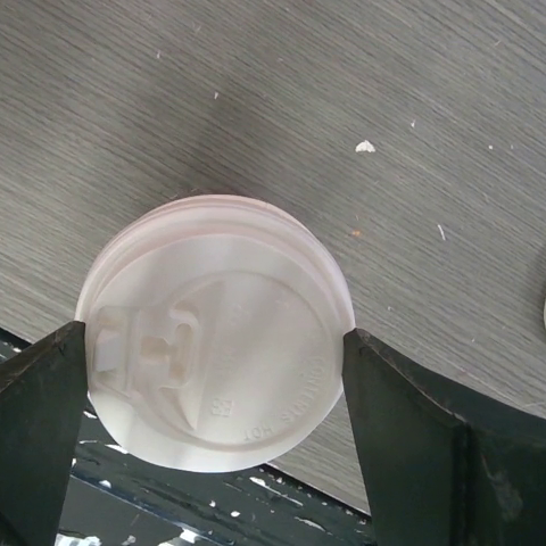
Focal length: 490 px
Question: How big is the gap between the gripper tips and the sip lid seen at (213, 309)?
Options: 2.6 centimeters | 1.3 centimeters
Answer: 1.3 centimeters

